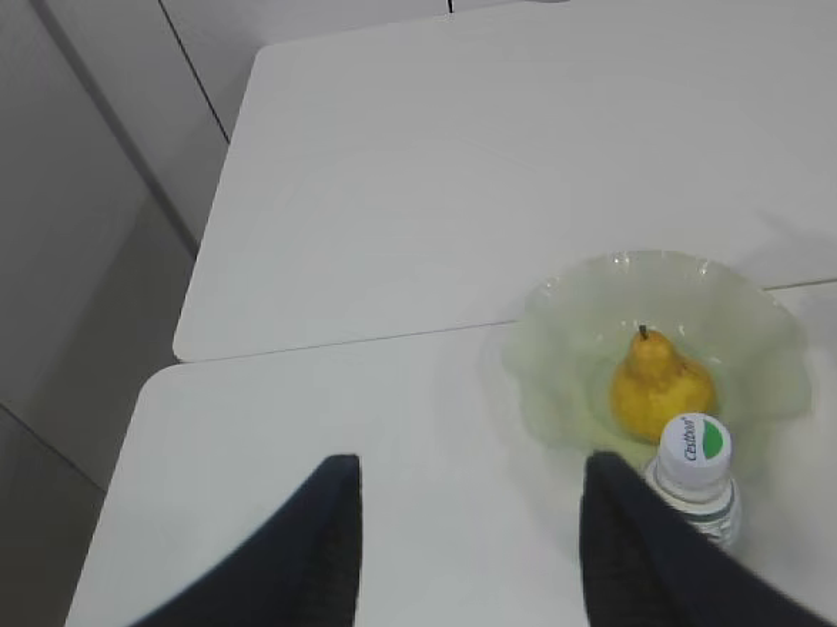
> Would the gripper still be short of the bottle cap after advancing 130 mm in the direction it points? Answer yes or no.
yes
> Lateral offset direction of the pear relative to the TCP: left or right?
right
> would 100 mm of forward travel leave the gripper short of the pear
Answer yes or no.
yes
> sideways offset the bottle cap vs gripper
right 108 mm
